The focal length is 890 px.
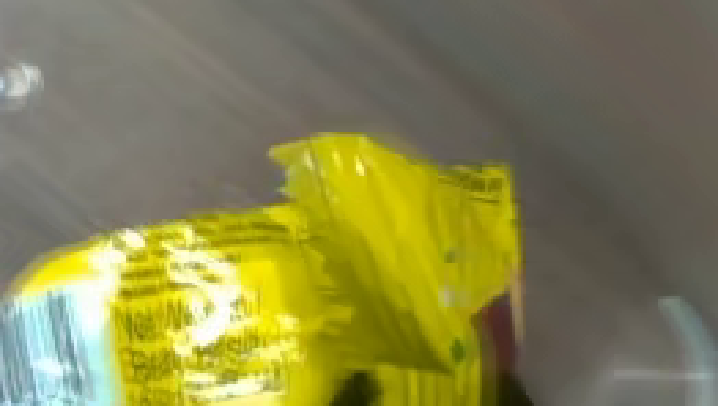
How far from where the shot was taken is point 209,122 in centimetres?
21.5

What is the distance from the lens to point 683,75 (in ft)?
0.652

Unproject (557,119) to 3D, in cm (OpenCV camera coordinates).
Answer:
(5.4, -2.3, 23.9)

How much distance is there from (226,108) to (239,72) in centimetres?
1.0

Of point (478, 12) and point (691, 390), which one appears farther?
point (691, 390)

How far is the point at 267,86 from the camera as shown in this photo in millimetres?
223

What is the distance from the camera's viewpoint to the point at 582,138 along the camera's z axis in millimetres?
238

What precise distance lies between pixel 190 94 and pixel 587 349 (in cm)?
12.3

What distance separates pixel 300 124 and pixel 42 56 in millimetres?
61

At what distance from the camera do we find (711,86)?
7.74 inches

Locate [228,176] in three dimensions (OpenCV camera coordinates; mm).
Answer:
(-30, -7, 214)

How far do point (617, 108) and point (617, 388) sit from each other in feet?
0.251

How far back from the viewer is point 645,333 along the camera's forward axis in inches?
9.77

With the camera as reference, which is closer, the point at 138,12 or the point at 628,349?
the point at 138,12

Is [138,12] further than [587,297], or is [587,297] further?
[587,297]

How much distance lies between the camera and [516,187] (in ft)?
0.792

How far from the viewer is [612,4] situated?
19.5 cm

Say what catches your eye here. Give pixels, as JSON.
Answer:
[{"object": "wrapper", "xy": [206, 374]}]
